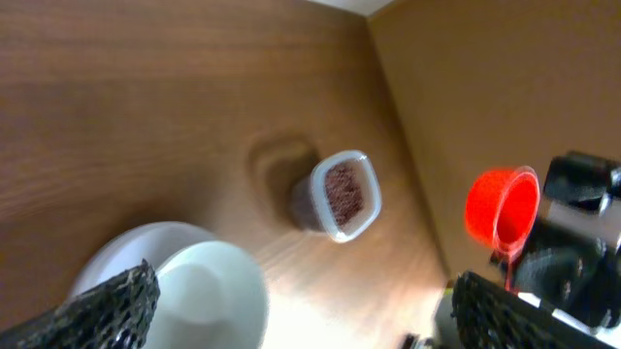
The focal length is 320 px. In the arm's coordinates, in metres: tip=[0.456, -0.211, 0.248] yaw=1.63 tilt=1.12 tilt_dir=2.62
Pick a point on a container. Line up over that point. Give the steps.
Container: at (315, 216)
Going straight down, the gripper lands at: (74, 296)
Error right in the picture ≈ 0.246 m
Error up in the picture ≈ 0.111 m
Picture right, in the arm's axes = (cos(yaw), sin(yaw)) = (cos(1.63), sin(1.63)) = (-0.059, 0.998)
Picture up, in the arm's axes = (-sin(yaw), cos(yaw)) = (-0.998, -0.059)
Move = error right × picture right + error up × picture up = 0.246 × (-0.059, 0.998) + 0.111 × (-0.998, -0.059) = (-0.125, 0.239) m
New position = tip + move = (0.456, -0.211) + (-0.125, 0.239) = (0.331, 0.028) m
Length of the move = √((-0.125)² + 0.239²) = 0.270 m
Lined up before moving (within 0.02 m)? 0.270 ≥ 0.02, so no
